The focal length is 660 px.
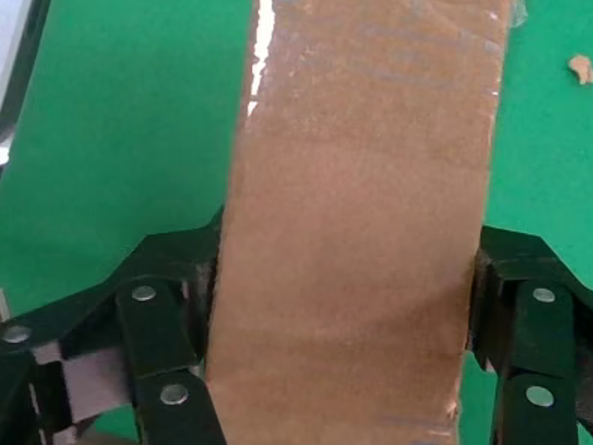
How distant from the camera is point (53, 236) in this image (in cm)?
39.8

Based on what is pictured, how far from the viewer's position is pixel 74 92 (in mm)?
393

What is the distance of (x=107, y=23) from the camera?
0.389 metres

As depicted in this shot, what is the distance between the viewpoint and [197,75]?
38.4 centimetres

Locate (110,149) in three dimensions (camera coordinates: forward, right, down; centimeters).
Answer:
(39.2, -11.2, -4.4)

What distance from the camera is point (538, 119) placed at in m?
0.360

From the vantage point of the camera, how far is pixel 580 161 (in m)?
0.359

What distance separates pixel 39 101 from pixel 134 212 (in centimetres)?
9.0

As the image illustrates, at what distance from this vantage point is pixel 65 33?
39.2cm

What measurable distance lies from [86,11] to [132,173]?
0.336ft

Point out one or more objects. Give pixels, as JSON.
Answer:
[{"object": "cardboard box", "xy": [370, 140]}]

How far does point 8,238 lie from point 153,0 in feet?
0.555

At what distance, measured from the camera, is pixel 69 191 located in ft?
1.299

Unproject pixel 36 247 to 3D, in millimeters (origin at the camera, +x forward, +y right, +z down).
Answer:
(400, -158, 15)
